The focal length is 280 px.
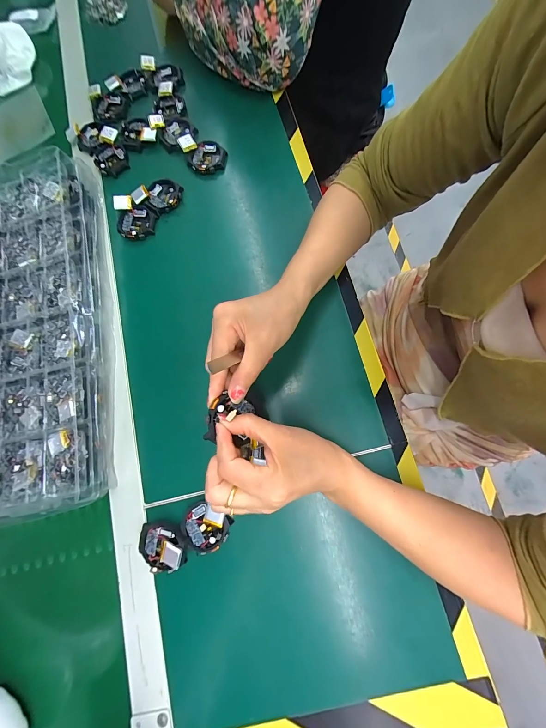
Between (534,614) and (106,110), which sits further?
(106,110)

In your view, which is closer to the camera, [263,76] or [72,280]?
[72,280]

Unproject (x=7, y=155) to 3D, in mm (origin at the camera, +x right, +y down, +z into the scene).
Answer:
(-431, -339, 459)

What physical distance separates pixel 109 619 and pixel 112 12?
977 millimetres

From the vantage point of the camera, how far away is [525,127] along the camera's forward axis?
179 millimetres

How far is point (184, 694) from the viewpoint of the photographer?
0.328 meters

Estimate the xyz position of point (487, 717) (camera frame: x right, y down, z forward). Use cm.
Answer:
(18.8, 31.0, 24.8)

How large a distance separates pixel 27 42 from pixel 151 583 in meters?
0.826

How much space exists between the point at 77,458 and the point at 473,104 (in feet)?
1.522

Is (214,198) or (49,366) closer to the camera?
(49,366)

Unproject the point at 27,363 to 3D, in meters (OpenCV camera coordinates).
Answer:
(-0.296, -0.001, 0.341)

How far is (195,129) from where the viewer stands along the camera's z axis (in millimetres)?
414

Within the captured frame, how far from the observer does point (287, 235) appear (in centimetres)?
38.0

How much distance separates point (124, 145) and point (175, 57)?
0.161m

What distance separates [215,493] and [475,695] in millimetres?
305

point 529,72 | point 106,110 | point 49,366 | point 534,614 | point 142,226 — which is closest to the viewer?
point 529,72

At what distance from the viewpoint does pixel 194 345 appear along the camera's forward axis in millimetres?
384

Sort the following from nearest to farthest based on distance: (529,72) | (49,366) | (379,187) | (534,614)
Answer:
1. (529,72)
2. (534,614)
3. (379,187)
4. (49,366)

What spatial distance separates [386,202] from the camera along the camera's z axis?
31.0 centimetres

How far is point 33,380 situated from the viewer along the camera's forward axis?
0.335m

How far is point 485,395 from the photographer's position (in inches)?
10.56

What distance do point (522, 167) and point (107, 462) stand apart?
1.476 ft

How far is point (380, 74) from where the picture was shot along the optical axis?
1.898 feet
